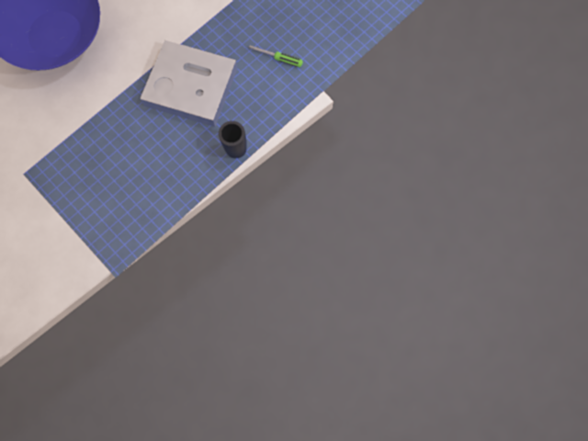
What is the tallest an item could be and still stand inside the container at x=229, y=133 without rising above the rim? 56 millimeters.
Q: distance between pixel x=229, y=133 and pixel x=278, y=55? 156 millimeters.
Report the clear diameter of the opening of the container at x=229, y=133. 30 millimeters.
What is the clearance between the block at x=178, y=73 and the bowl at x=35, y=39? 96 millimeters.
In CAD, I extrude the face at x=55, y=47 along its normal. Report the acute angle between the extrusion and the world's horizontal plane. 90°.
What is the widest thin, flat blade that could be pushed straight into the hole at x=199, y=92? 12 millimeters.
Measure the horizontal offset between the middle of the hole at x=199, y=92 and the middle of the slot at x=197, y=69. 39 millimeters.
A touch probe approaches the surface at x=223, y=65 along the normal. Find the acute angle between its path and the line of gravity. 0°.
